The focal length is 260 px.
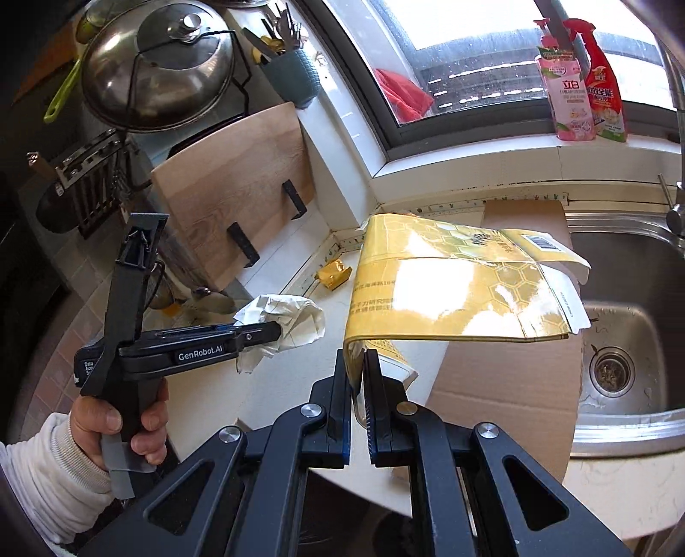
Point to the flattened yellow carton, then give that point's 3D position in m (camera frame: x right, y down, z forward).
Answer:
[450, 287], at (0.036, -0.003, 0.092)

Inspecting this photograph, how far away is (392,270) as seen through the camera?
102 mm

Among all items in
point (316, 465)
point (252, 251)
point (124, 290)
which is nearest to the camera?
point (316, 465)

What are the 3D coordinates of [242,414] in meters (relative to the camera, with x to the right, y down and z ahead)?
(-0.191, 0.210, 0.428)

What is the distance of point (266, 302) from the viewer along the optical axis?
253 mm

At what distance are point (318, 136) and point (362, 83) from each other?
272 millimetres

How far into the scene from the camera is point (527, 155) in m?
0.393

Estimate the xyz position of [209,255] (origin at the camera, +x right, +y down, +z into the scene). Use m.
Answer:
(-0.209, -0.062, 0.362)

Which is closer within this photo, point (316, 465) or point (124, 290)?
point (316, 465)

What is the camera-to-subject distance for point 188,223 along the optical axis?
31.4 centimetres

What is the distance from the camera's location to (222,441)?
65 mm

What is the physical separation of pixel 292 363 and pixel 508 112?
71.1 cm

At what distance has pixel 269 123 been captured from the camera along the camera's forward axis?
38.9 centimetres

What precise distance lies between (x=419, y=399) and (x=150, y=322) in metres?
0.866

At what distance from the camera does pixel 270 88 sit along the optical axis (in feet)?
1.353

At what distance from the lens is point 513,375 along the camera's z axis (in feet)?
0.833

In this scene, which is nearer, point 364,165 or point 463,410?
point 463,410

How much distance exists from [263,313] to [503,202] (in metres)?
0.510
